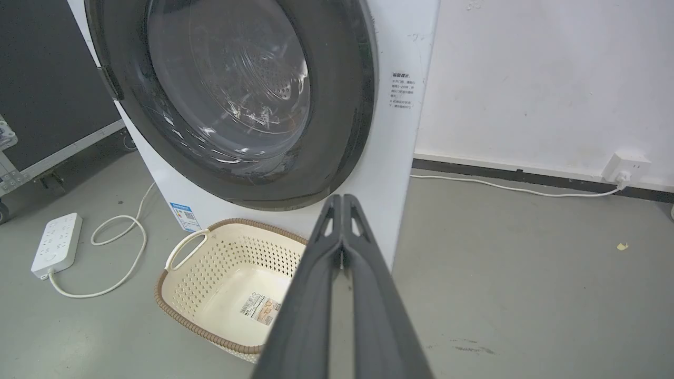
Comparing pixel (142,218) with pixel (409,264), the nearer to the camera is pixel (409,264).
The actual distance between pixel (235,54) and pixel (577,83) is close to 906 mm.
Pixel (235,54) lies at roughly 429 mm from the camera.
